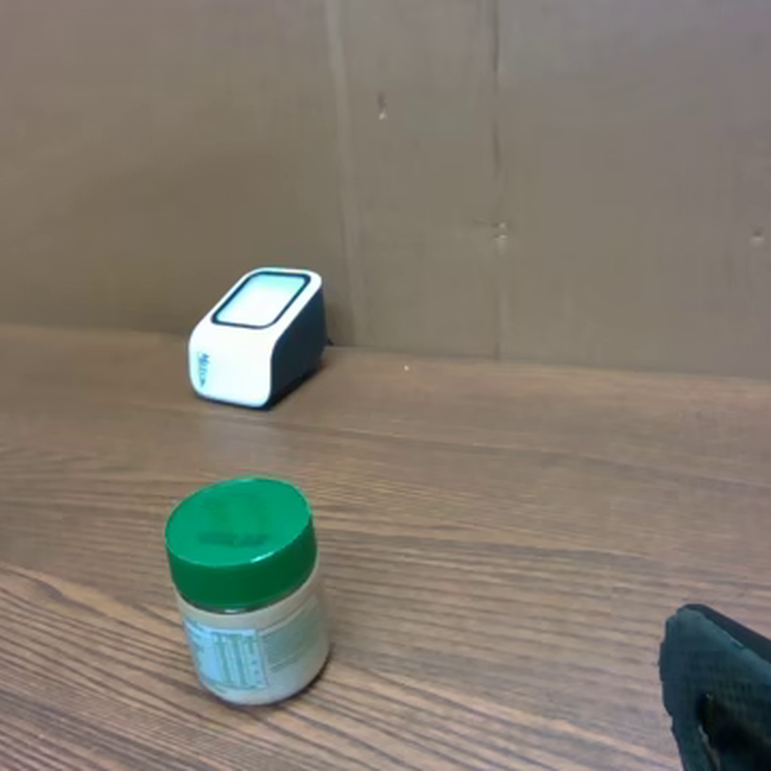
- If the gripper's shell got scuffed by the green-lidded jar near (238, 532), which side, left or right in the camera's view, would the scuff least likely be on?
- Right
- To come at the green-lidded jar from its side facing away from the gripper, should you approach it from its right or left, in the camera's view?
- Left
